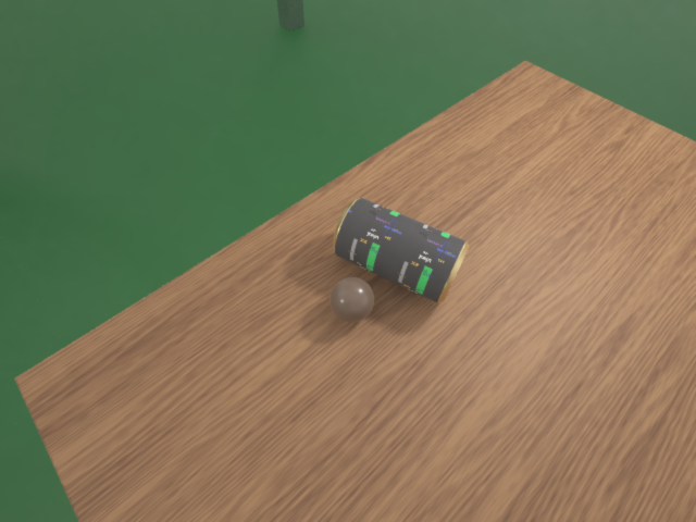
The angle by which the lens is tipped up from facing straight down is 35°.
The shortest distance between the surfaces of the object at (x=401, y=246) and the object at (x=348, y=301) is 1.5 cm.
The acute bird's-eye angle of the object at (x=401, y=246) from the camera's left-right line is 29°.
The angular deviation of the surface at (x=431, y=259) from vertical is 60°.
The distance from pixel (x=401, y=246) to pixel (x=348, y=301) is 7.1 cm.
